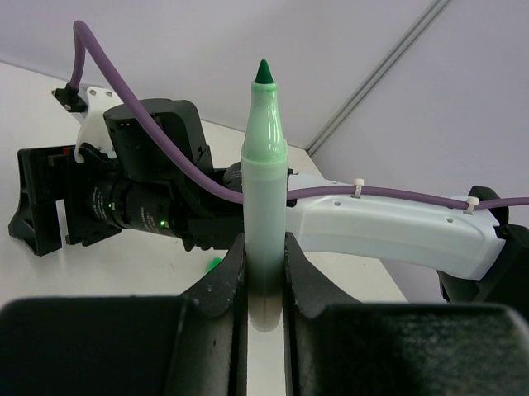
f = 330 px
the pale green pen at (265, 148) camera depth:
9.2 centimetres
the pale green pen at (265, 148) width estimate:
1.4 centimetres
